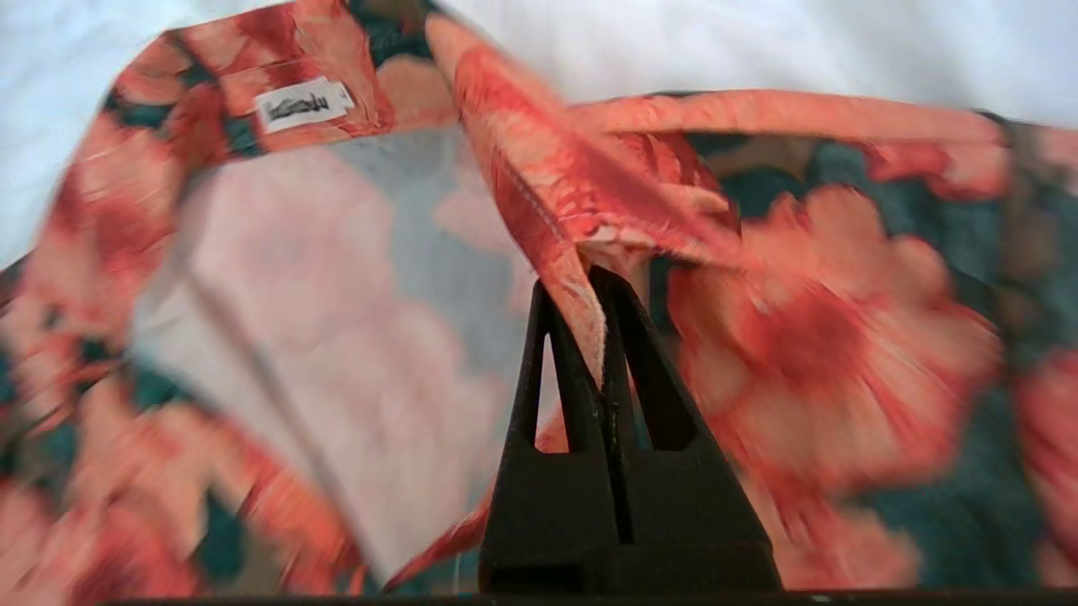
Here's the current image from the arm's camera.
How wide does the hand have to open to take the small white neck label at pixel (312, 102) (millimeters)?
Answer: about 17 millimeters
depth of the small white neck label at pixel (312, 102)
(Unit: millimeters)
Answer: about 239 millimeters
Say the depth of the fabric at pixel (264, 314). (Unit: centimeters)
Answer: about 23.0 centimeters
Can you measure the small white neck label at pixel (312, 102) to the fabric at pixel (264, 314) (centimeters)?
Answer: about 9.6 centimeters
